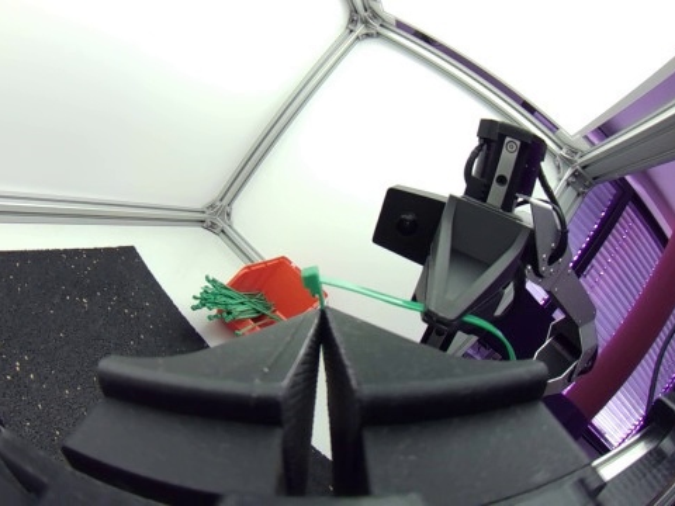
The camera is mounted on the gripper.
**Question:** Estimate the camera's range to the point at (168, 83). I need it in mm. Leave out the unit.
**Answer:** 482

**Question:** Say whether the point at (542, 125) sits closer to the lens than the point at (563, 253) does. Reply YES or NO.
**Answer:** NO

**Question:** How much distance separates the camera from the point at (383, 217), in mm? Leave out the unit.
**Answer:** 218

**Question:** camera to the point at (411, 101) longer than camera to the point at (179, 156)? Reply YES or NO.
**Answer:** YES

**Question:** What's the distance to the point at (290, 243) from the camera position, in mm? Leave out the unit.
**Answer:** 869

